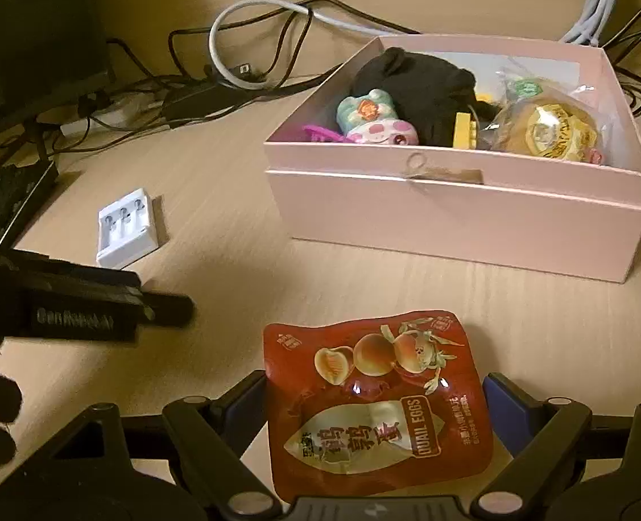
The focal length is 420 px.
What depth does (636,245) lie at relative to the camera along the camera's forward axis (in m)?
0.156

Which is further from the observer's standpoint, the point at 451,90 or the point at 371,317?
the point at 451,90

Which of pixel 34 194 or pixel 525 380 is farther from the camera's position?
pixel 34 194

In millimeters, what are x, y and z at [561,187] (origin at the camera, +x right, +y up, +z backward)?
(103, 33, -160)

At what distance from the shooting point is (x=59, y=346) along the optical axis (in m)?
0.246

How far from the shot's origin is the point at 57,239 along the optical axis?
0.350 metres

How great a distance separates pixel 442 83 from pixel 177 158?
0.258 m

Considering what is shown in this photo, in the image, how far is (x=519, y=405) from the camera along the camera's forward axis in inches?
3.69

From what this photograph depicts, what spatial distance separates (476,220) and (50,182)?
0.467m

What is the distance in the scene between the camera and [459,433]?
0.116 m

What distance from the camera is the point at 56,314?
0.126 m

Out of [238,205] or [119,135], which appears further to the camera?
[119,135]

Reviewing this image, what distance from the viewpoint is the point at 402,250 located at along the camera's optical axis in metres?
0.226

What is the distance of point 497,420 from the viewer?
109 millimetres

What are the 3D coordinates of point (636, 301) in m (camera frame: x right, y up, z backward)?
(0.155, -0.019, -0.165)

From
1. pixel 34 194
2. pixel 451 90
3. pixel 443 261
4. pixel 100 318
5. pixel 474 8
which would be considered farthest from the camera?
pixel 34 194

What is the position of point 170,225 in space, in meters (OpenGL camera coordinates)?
(-0.114, 0.027, -0.305)

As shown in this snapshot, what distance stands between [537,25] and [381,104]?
0.746ft

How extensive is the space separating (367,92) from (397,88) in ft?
0.069

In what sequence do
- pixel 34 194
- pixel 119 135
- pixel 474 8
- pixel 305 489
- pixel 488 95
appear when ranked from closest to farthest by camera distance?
pixel 305 489
pixel 488 95
pixel 474 8
pixel 34 194
pixel 119 135

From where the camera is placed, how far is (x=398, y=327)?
140mm

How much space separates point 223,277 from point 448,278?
0.427 ft

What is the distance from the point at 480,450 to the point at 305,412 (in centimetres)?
5.5
